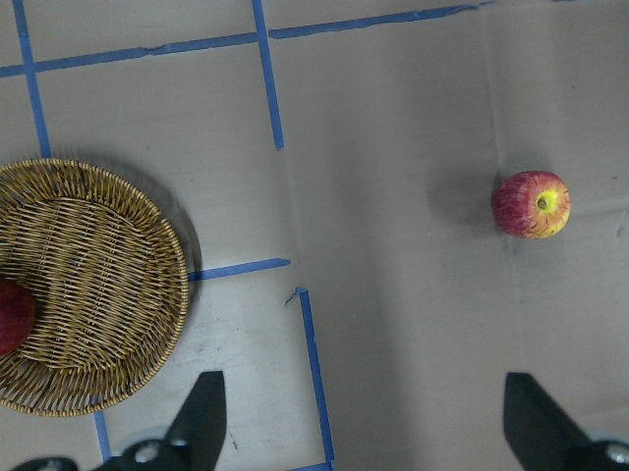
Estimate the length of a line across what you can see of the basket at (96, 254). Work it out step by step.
Actual size ≈ 24.1 cm
Edge pixels: (94, 167), (94, 411)
Apparent size = 411 - 167 = 244 px
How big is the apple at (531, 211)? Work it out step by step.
Actual size ≈ 6.8 cm
Edge pixels: (531, 171), (531, 237)
Apparent size = 237 - 171 = 66 px
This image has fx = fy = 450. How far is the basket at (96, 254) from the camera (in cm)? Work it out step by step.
Distance = focal length × actual size / apparent size = 450 × 24.1 / 244 = 44.4 cm
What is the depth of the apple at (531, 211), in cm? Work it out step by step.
Distance = focal length × actual size / apparent size = 450 × 6.8 / 66 = 46.4 cm
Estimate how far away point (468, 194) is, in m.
0.505
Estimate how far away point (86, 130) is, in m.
0.465
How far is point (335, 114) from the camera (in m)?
0.487
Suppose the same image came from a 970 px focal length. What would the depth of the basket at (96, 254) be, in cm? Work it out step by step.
Distance = focal length × actual size / apparent size = 970 × 24.1 / 244 = 95.8 cm
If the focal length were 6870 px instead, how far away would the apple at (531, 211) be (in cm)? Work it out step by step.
Distance = focal length × actual size / apparent size = 6870 × 6.8 / 66 = 707.8 cm
